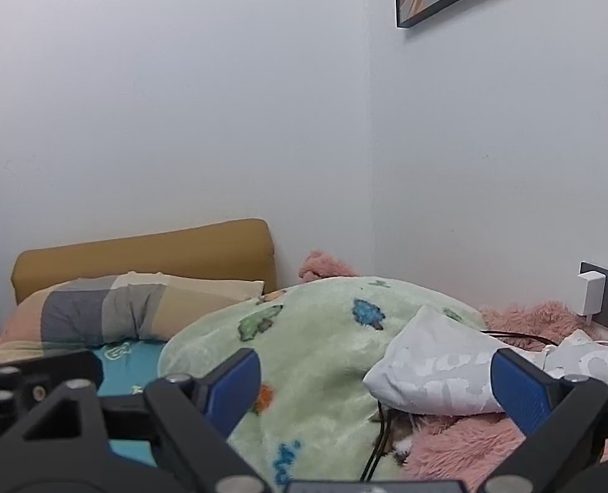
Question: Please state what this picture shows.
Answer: The picture shows a bed with a pillow and rumpled blankets in the corner of a pale-walled room, viewed from behind a dark gripper with blue pads.

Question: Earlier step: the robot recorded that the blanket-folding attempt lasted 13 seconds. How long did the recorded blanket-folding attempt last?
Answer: 13 seconds

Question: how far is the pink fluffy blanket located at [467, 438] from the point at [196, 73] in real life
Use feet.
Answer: 4.0 ft

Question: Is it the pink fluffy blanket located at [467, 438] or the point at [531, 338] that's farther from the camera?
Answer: The point at [531, 338]

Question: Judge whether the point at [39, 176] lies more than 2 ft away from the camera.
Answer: Yes

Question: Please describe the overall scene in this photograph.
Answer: The photograph shows a bed against pale walls, with a tan headboard, a plaid pillow and a teal sheet. A light green patterned blanket is heaped on the bed, with fluffy pink fabric and a white and grey patterned item to its right. Dark gripper parts with blue pads appear along the bottom of the view.

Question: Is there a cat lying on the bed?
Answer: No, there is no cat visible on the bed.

